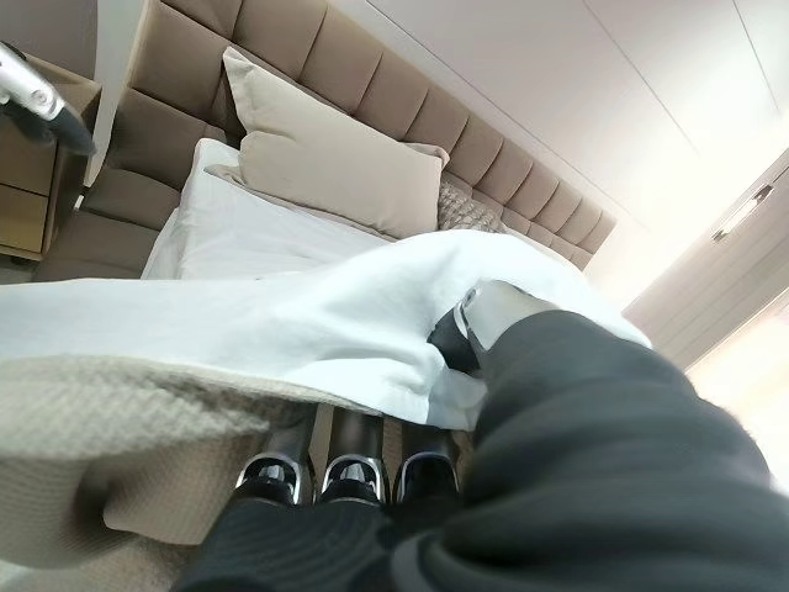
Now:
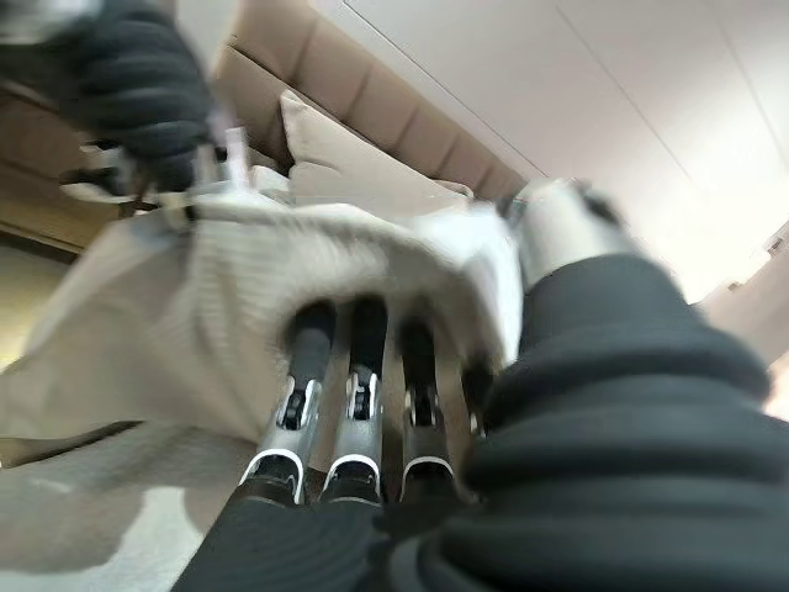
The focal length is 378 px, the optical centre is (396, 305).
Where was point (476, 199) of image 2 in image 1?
[452, 161]
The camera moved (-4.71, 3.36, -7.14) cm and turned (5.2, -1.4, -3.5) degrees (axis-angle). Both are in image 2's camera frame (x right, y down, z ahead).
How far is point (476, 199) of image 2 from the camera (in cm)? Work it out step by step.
Same point in image 1: (452, 161)
Lens distortion: small
With the camera's turn undone = (452, 161) rotated by (-5.2, 1.4, 3.5) degrees = (467, 202)
Parallax in x = 467 − 476 = -9 px, too small to triangulate
Depth ≈ 151.6 cm
